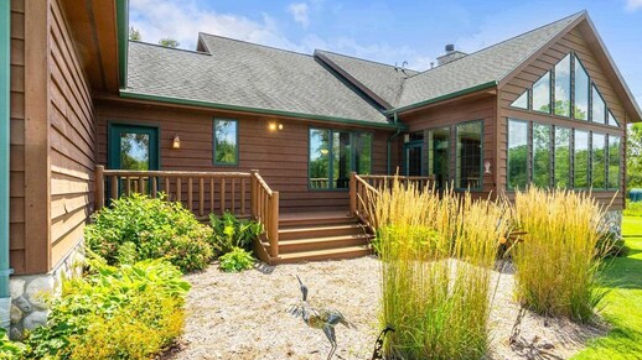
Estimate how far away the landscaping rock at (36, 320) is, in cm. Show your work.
Opposite edges: (23, 325), (49, 312)
Real span ≈ 22.8 cm
Apparent span = √((49 − 23)² + (325 − 312)²) = 29 px
Focal length ≈ 360 px
Depth = focal length × real span / apparent span = 360 × 22.8 / 29 = 283.0 cm
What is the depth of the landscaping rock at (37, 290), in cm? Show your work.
Opposite edges: (41, 275), (41, 309)
Real span ≈ 25.9 cm
Apparent span = 309 − 275 = 34 px
Depth = focal length × real span / apparent span = 360 × 25.9 / 34 = 274.2 cm
